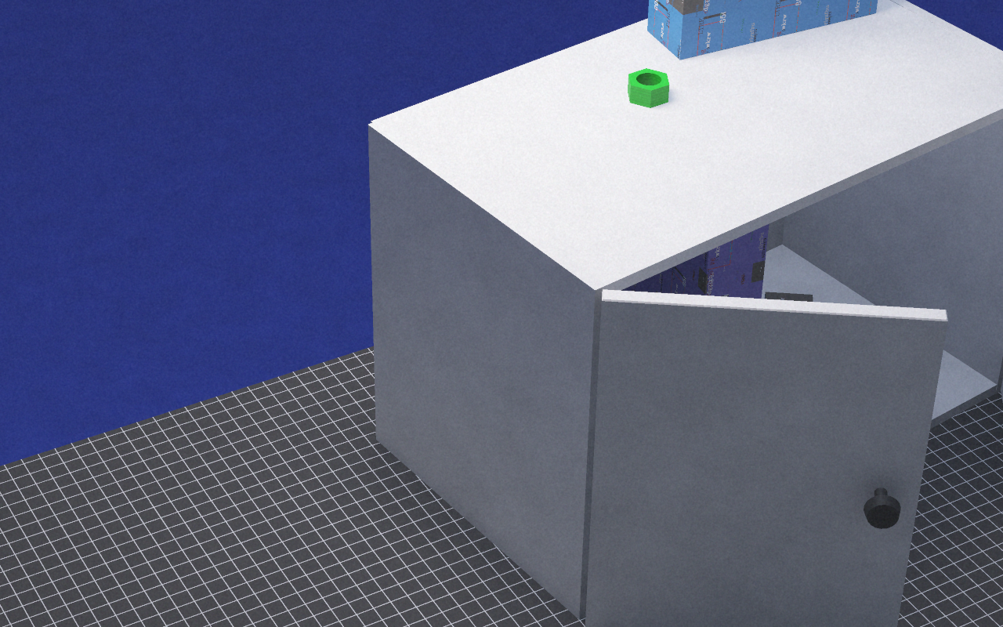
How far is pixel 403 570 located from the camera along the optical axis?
1.820 m

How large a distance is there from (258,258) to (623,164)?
214.3 cm

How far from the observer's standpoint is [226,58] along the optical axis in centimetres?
437.1

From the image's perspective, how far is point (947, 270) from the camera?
79.49 inches

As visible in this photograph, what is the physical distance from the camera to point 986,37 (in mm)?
4488

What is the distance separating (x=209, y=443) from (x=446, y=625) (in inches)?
12.40

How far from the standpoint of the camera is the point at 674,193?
1689 mm

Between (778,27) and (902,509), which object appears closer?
(902,509)

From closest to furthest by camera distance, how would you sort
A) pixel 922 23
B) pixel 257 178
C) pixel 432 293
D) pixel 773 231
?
pixel 432 293 → pixel 922 23 → pixel 773 231 → pixel 257 178

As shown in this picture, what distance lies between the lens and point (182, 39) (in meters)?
4.431

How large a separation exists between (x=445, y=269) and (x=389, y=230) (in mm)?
79

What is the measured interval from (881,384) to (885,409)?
0.024 metres

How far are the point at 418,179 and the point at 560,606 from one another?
0.370 metres

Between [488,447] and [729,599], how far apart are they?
23.3cm

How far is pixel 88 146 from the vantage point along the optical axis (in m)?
4.091

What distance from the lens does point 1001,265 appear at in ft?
6.427

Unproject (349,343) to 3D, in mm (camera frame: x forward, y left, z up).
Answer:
(3604, 252, -50)

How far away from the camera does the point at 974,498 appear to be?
74.99 inches

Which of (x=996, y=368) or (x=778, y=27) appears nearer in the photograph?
(x=778, y=27)

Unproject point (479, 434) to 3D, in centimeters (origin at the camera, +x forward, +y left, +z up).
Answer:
(180.1, 1.8, -10.0)

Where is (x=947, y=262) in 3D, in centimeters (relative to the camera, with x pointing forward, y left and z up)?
(201.5, -41.3, 4.7)

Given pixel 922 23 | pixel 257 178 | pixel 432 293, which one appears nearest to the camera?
pixel 432 293
